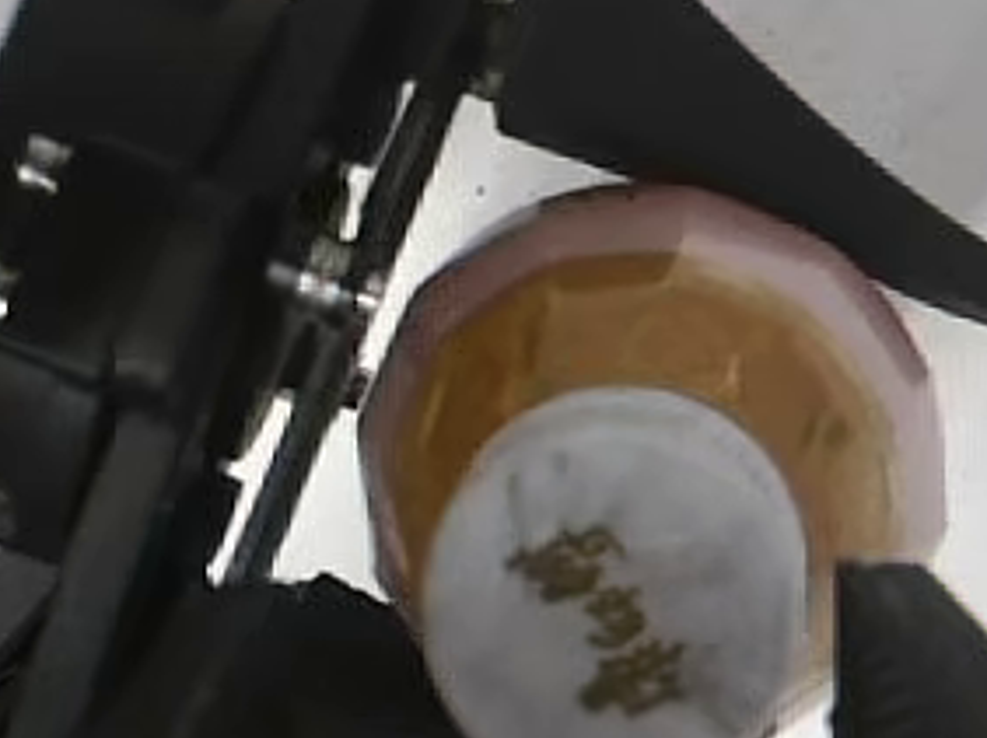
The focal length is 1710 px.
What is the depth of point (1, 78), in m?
0.159
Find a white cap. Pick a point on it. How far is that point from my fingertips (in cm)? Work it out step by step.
Where the fingertips would meet: pixel (569, 705), depth ≈ 12.1 cm
White cap: pixel (614, 582), depth ≈ 12.3 cm
Forward = object depth - fingertip depth = 12.3 - 12.1 = 0.2 cm
Right of the fingertips ≈ 0.3 cm
Down from the fingertips ≈ -0.8 cm
Distance = √(forward² + right² + down²) = √(0.2² + 0.3² + (-0.8)²) = 0.9 cm
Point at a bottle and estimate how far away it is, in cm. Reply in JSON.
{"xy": [652, 407], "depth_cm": 12.6}
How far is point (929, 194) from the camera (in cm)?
33.5
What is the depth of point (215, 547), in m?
0.190
